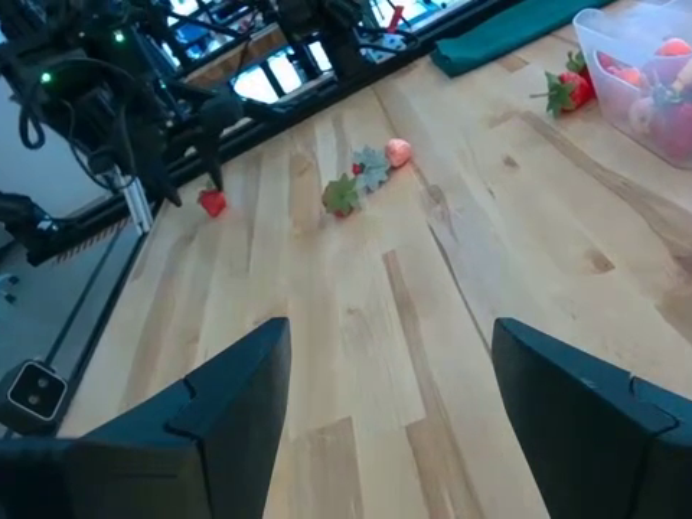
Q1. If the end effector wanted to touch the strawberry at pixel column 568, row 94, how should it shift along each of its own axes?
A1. right: 6.4 in, up: 1.9 in, forward: 12.8 in

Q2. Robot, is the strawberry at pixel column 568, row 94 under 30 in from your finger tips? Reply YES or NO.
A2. YES

